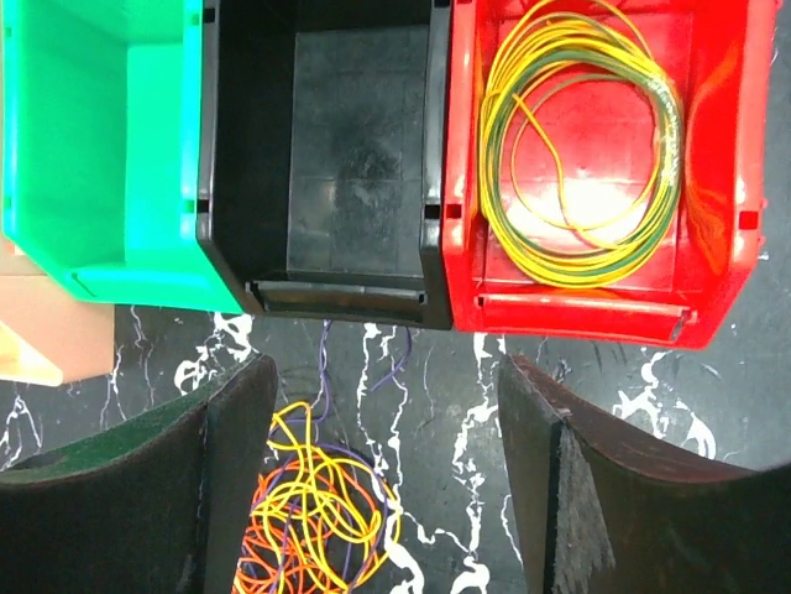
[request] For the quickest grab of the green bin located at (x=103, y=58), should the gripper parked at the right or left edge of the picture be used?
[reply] left
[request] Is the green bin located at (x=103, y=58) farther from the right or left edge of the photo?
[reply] right
